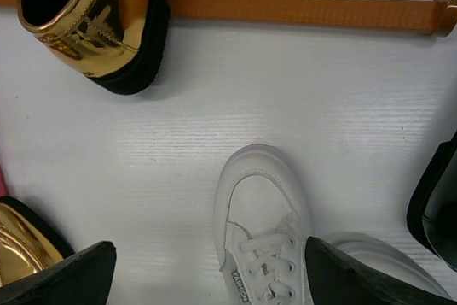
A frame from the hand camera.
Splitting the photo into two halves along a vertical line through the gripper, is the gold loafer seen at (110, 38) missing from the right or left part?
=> right
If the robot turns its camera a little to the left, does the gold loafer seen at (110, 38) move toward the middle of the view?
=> yes
